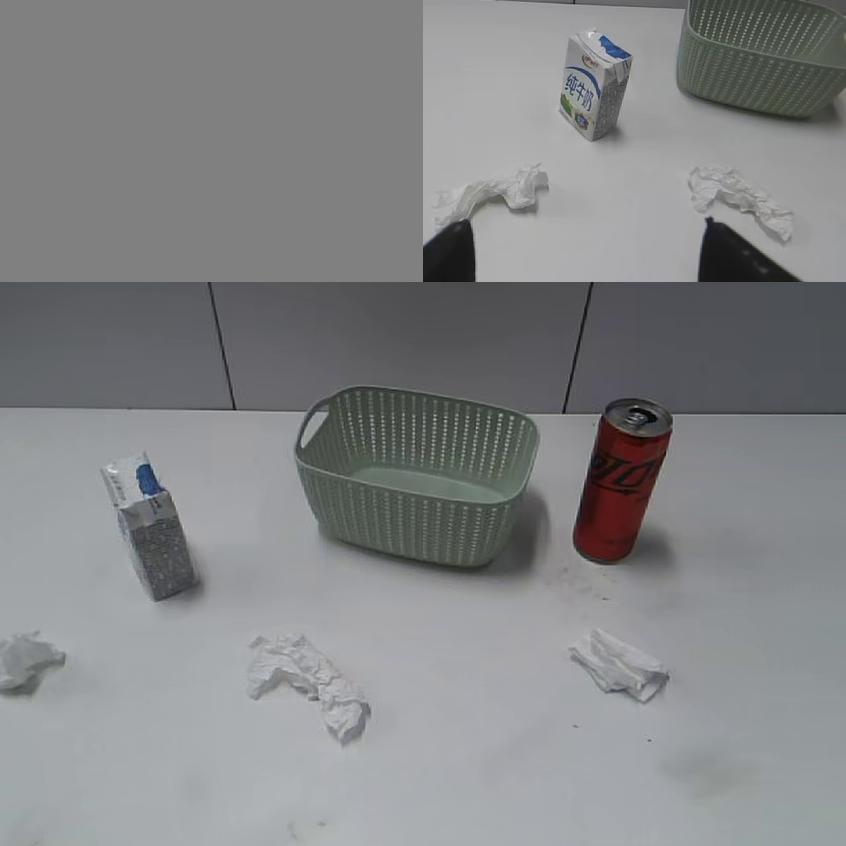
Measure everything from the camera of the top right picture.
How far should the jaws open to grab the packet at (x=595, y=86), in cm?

7.1 cm, roughly.

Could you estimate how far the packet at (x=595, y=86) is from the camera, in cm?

The camera is 42.7 cm from the packet at (x=595, y=86).

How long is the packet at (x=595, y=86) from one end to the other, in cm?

It's about 11.3 cm long.

